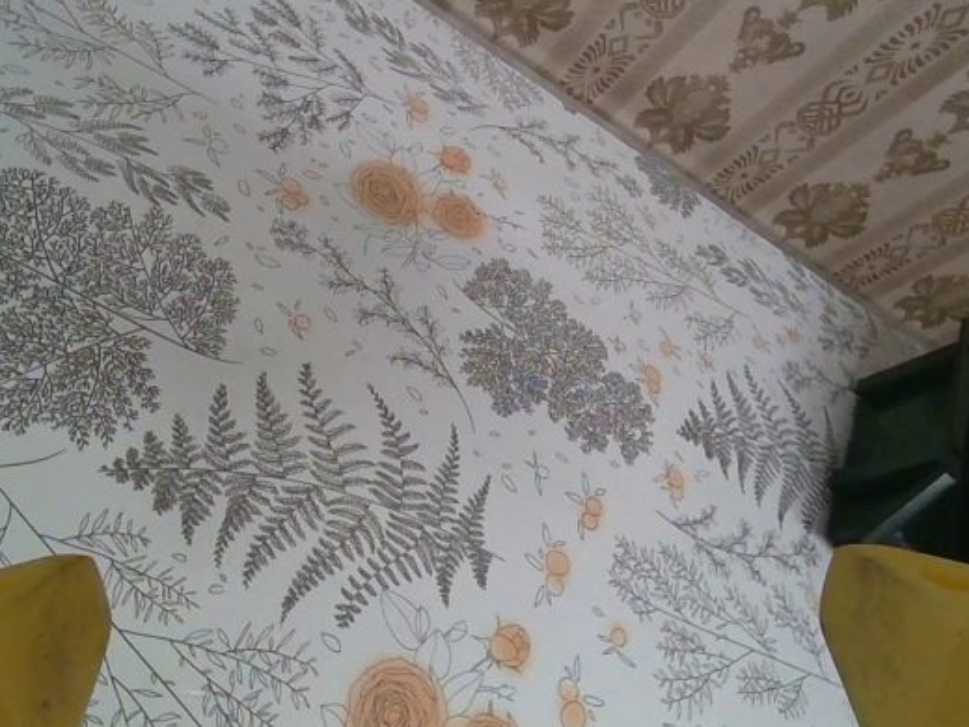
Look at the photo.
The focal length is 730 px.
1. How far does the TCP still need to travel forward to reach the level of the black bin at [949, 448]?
It's 10.1 in.
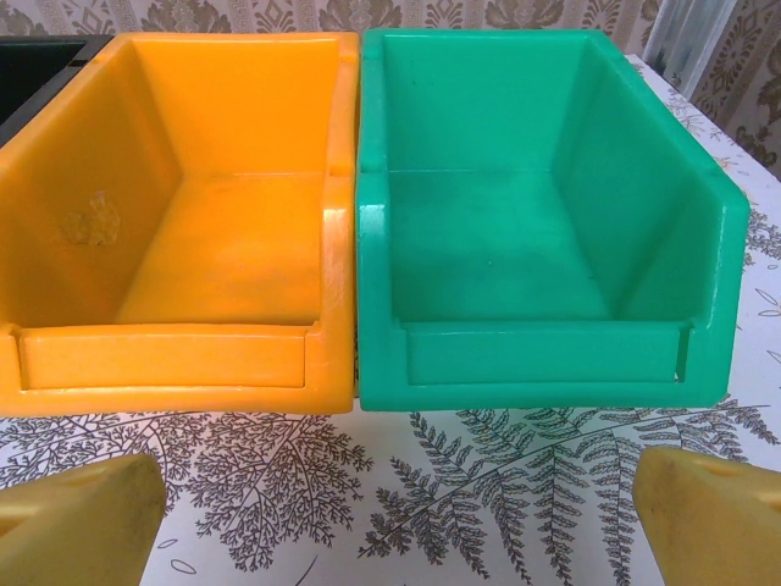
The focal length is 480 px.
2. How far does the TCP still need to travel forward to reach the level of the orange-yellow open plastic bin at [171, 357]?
It's 2.3 in.
